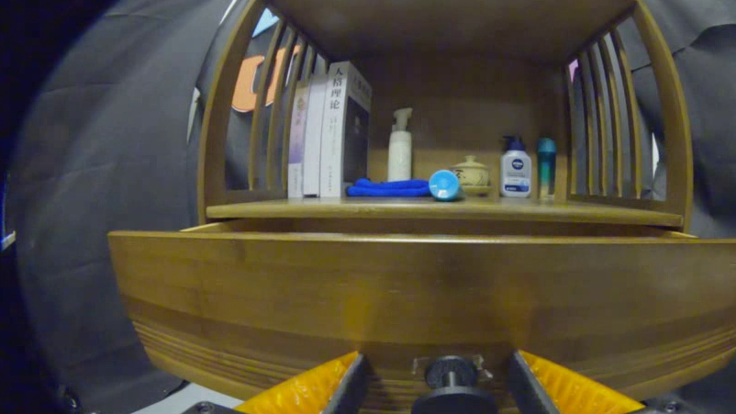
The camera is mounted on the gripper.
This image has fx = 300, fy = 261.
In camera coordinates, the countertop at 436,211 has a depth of 23.8 cm.
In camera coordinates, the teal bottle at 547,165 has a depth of 49.1 cm.
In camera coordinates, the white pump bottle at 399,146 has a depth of 53.4 cm.
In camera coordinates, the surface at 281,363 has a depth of 15.2 cm.
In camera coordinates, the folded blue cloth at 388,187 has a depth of 46.2 cm.
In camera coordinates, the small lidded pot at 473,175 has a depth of 48.0 cm.
